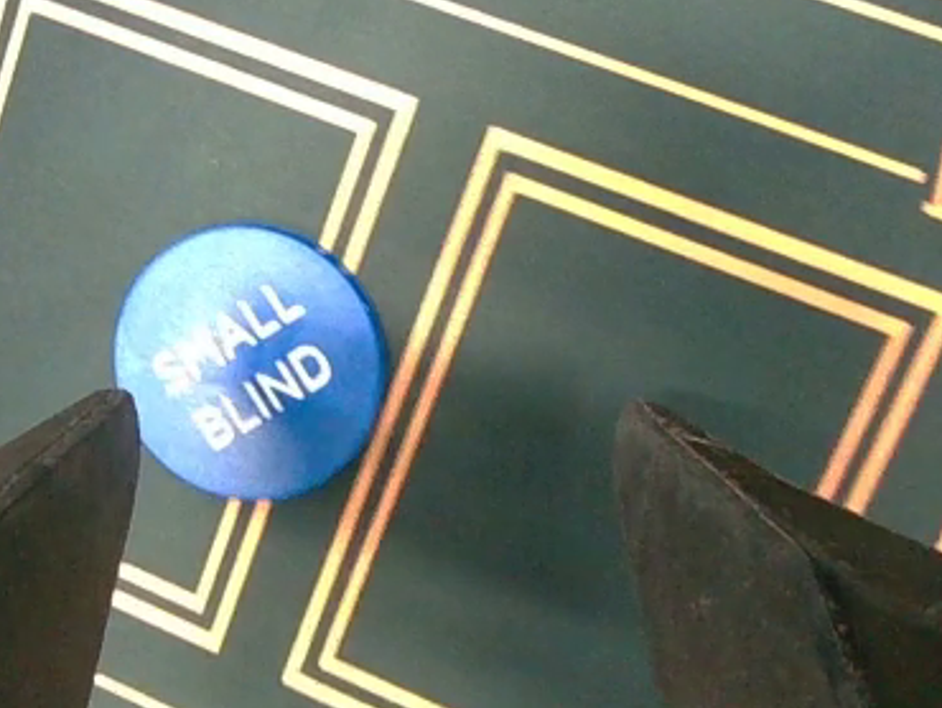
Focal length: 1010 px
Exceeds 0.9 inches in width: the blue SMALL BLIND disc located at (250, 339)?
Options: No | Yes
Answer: Yes
